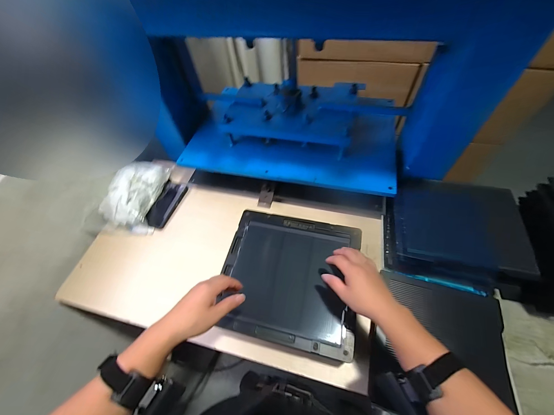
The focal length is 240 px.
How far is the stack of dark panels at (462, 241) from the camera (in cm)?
56.8
